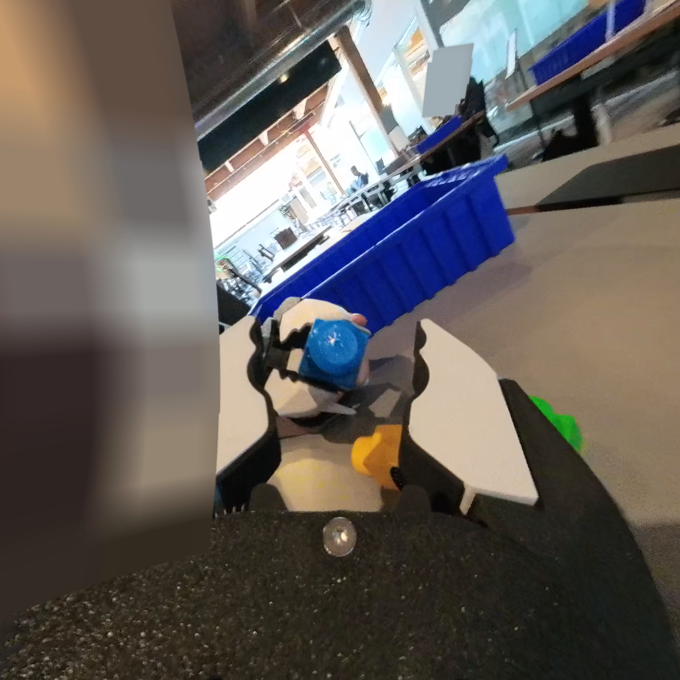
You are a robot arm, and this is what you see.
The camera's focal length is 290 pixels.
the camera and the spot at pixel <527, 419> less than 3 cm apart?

No

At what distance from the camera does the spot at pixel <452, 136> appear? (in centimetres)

271.0 cm

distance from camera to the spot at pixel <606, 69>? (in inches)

50.1 in

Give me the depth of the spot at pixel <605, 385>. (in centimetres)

16.8 cm

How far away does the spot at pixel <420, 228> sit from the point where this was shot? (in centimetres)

34.0 cm

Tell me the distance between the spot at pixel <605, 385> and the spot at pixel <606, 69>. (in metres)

1.952 m

